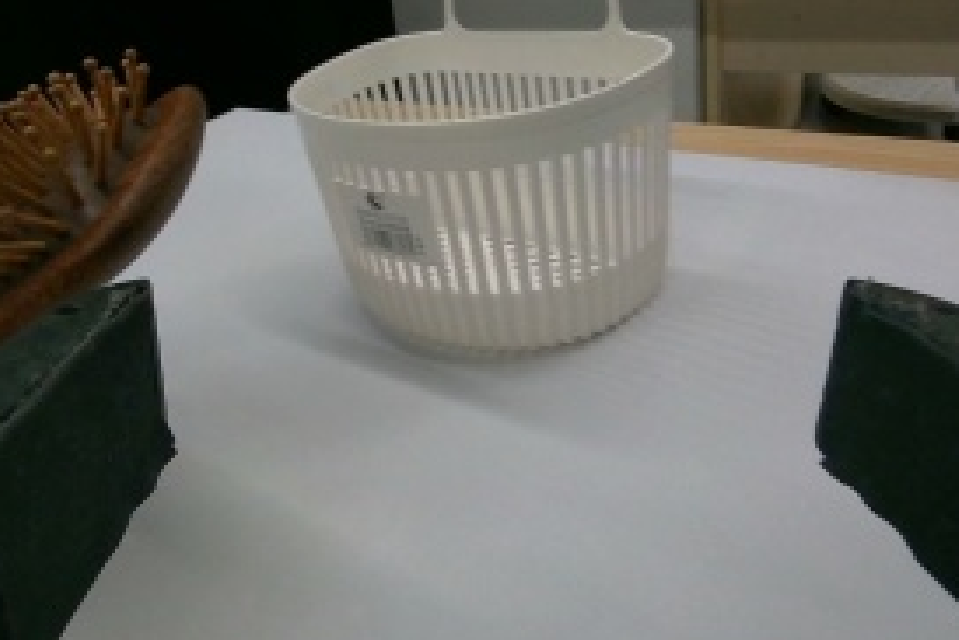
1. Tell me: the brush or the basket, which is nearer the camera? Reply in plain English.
Depth-wise, of the brush and the basket, the nearer is the brush.
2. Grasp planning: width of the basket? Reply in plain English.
The width of the basket is 15.2 cm.
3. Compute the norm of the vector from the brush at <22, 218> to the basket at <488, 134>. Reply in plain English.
The distance separating the brush at <22, 218> and the basket at <488, 134> is roughly 13.8 cm.
